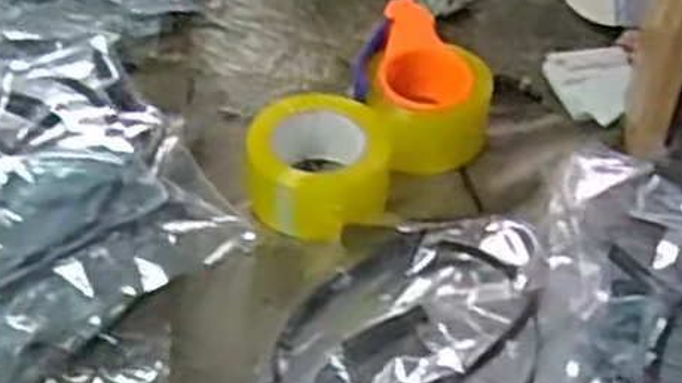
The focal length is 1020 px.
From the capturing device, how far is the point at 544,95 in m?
0.990

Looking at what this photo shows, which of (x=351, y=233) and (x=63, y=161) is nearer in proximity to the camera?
(x=63, y=161)

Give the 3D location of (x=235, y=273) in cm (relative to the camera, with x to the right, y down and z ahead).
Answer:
(-8.4, 6.6, 81.4)

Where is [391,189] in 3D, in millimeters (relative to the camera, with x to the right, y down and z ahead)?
(42, -2, 883)

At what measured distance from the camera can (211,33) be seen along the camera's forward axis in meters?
1.059

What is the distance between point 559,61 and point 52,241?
1.819ft

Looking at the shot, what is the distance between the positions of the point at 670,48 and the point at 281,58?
1.354 feet

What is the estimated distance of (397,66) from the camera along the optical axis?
36.07 inches

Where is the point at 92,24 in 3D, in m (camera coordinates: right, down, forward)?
(-0.230, -0.156, 0.934)

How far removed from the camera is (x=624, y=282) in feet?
1.981

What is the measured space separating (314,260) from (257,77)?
0.260 metres

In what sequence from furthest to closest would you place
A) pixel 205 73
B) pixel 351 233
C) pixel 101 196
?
1. pixel 205 73
2. pixel 351 233
3. pixel 101 196

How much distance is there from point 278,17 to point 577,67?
12.13 inches

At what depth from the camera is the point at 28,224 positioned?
2.235 ft

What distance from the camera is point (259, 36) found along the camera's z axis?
106.1 centimetres

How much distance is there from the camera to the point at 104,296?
0.709 metres

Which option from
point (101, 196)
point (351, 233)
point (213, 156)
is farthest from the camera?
point (213, 156)

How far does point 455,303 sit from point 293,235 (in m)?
0.153

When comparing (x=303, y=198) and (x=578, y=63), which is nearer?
(x=303, y=198)

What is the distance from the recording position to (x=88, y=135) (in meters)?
0.718

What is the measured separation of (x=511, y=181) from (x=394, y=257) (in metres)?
0.169

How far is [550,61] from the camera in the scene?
1022mm
